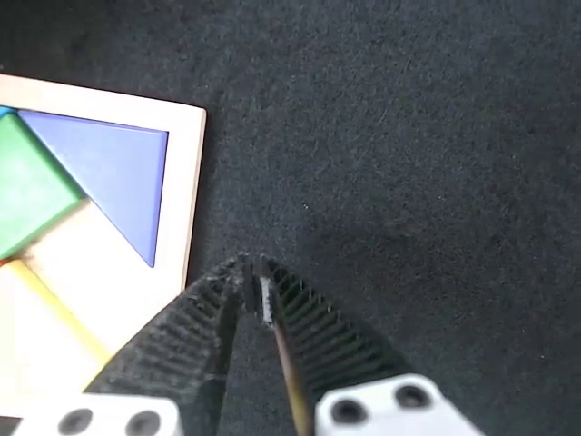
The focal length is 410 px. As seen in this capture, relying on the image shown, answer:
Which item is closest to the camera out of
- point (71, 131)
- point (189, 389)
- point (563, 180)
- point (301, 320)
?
point (189, 389)

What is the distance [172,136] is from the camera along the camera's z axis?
136mm

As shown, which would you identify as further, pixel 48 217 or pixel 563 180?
pixel 563 180

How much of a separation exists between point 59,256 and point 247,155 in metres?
0.075

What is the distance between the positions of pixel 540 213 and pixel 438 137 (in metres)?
0.051

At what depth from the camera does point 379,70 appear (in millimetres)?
146

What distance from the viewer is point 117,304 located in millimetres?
151

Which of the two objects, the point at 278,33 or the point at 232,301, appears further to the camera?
the point at 278,33

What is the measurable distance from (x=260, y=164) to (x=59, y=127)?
0.066 meters

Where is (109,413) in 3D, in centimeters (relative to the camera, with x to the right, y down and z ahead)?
(-3.1, 3.6, 7.4)

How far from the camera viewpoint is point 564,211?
0.521 ft

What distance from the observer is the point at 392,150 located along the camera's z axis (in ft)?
0.495

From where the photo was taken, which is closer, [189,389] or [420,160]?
[189,389]

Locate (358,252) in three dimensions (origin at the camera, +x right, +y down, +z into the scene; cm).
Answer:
(2.8, 1.6, 15.6)

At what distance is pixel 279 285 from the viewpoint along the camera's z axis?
0.380 feet

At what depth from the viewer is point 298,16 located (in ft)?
0.464

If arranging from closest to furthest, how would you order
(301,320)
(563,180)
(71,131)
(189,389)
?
(189,389) < (301,320) < (71,131) < (563,180)

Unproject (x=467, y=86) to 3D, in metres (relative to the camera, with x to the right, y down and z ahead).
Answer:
(0.065, -0.045, 0.149)

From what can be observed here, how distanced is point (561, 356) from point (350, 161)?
4.72 inches

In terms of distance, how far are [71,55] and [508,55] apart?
152mm

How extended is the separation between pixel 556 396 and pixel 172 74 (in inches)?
7.83

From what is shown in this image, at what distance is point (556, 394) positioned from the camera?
17.2cm

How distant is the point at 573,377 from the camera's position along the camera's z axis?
171 mm
